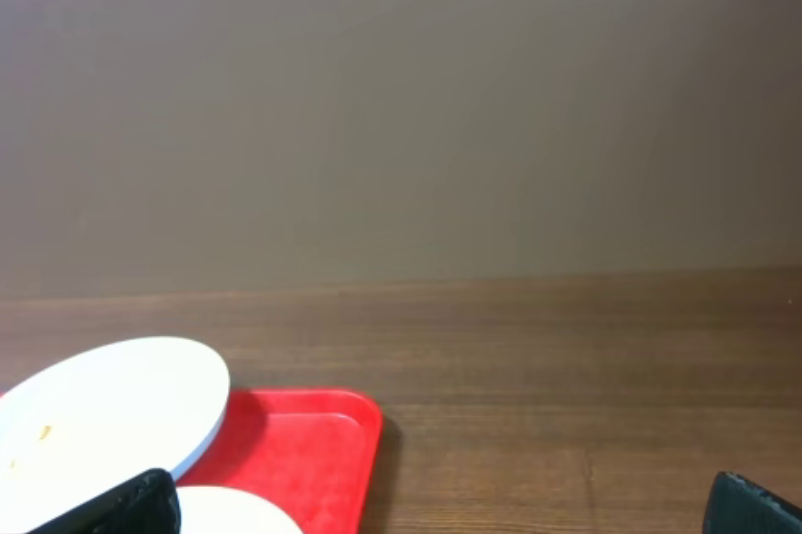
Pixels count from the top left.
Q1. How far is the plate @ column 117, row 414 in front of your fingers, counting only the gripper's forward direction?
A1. Around 0.267 meters.

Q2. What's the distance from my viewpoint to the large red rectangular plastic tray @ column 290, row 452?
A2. Around 0.376 meters.

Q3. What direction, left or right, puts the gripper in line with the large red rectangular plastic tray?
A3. Left.

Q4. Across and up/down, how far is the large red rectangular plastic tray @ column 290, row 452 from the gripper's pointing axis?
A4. 0.106 meters left, 0.183 meters down.

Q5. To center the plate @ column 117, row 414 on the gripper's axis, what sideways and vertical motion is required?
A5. 0.249 meters left, 0.185 meters down.

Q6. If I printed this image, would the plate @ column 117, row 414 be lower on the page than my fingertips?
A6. No.

